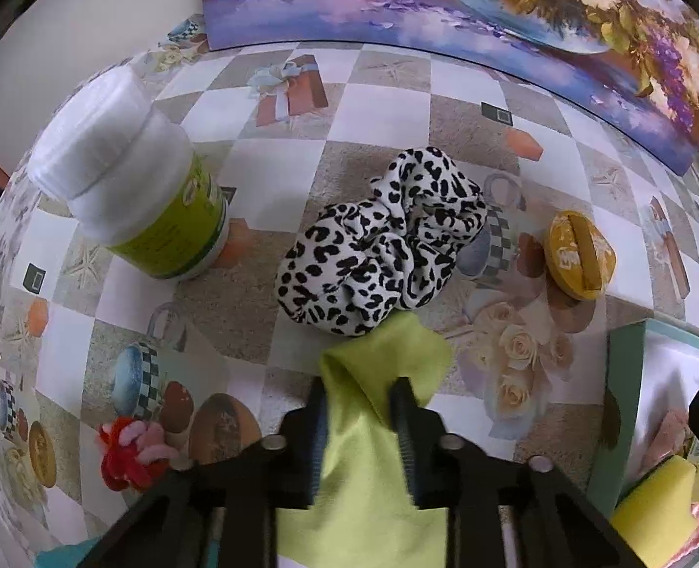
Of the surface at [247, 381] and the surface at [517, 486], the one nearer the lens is the surface at [517, 486].
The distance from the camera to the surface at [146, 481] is 8.9 centimetres.
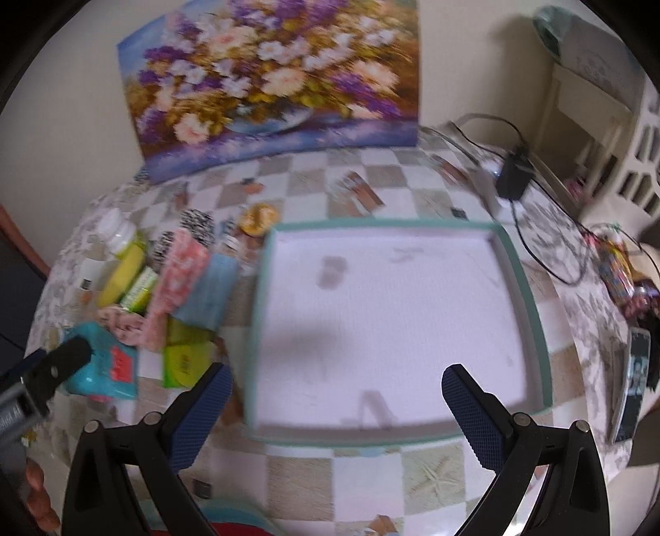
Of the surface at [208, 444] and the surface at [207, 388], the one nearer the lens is the surface at [207, 388].
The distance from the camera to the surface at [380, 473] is 18.1 centimetres.
